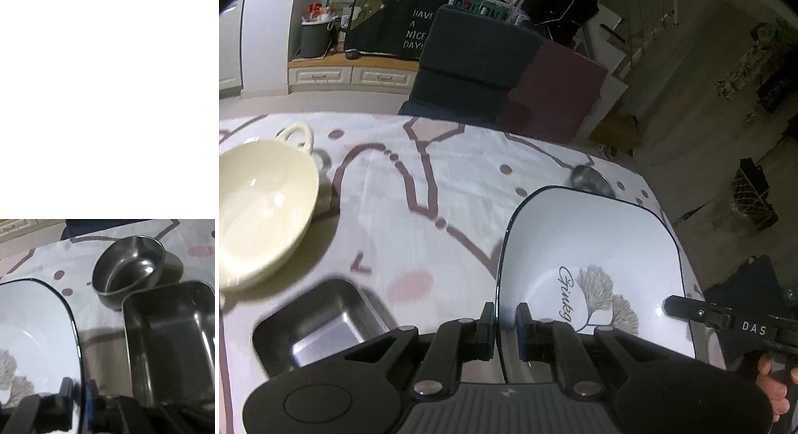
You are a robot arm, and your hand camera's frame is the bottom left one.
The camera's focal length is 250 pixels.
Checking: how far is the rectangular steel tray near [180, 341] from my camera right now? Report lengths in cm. around 28.7 centimeters
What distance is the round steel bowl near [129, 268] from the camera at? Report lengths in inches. around 14.3 inches
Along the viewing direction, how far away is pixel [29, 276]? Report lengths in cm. around 42.2 centimeters
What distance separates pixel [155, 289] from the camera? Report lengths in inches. around 11.1 inches
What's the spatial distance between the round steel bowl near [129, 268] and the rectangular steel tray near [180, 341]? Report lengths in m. around 0.137 meters
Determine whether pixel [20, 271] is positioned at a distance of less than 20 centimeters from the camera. no
